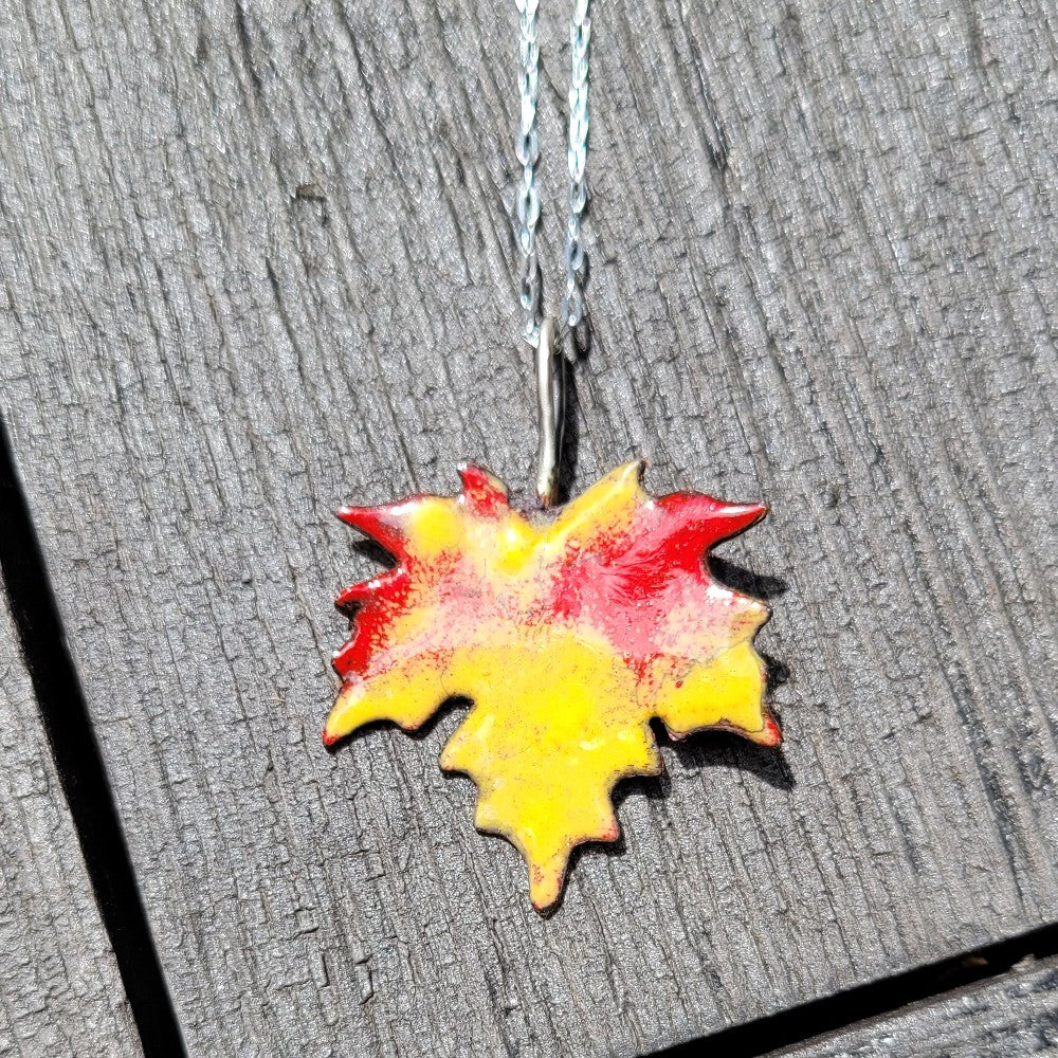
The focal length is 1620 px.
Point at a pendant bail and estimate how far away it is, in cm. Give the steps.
Position in the image: (549, 412)
Edges: (549, 316), (549, 505)
Size in pixels = 505 - 316 = 189 px
Real size: about 1.4 cm
Distance from the camera = focal length * real size / size in pixels = 1620 * 1.4 / 189 = 12.0 cm
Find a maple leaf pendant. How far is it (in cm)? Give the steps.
Position in the image: (552, 649)
Edges: (336, 655), (752, 645)
Size in pixels = sqrt((752 - 336)^2 + (655 - 645)^2) = 416 px
Real size: about 3.0 cm
Distance from the camera = focal length * real size / size in pixels = 1620 * 3.0 / 416 = 11.7 cm
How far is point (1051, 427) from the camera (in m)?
0.122
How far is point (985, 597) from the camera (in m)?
0.121
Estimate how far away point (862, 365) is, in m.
0.122
